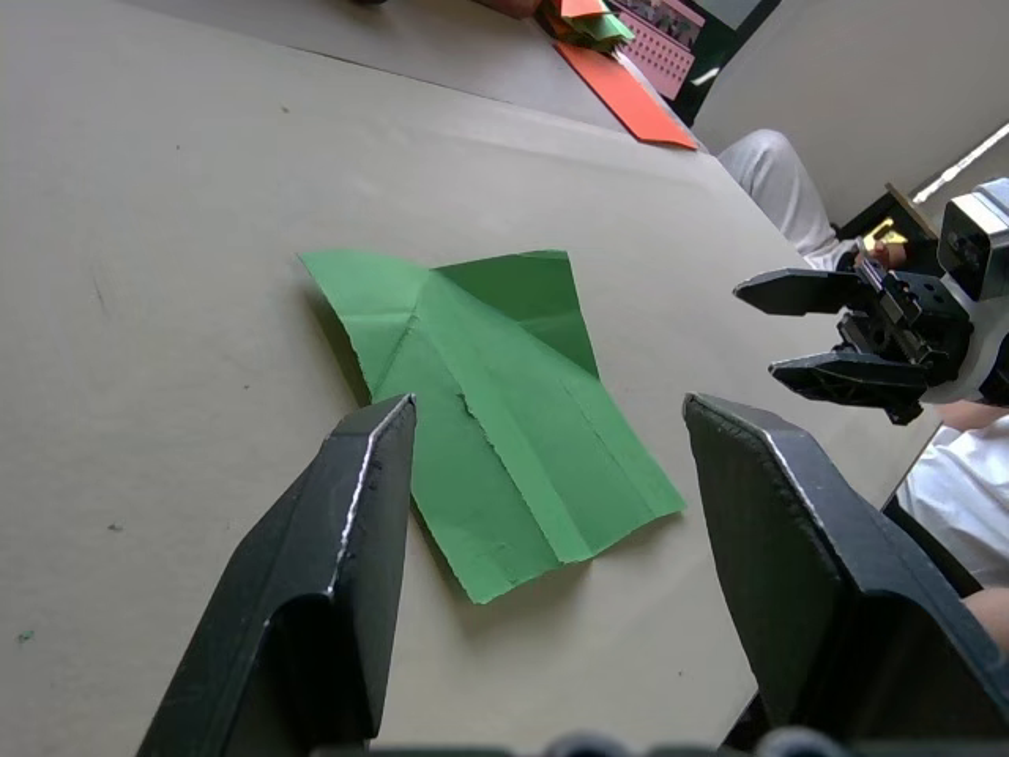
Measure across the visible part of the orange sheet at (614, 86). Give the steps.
True size ≈ 15.9 cm
Edges: (573, 45), (670, 142)
Size in the image = √((670 - 573)² + (142 - 45)²) = 137 px
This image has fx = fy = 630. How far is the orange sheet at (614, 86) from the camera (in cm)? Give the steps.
Depth = focal length · true size / size in the image = 630 · 15.9 / 137 = 73.1 cm
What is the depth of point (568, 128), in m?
0.526
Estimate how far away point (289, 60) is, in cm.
33.9
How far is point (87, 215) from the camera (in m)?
0.206
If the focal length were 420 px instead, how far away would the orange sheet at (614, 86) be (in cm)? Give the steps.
Depth = focal length · true size / size in the image = 420 · 15.9 / 137 = 48.7 cm
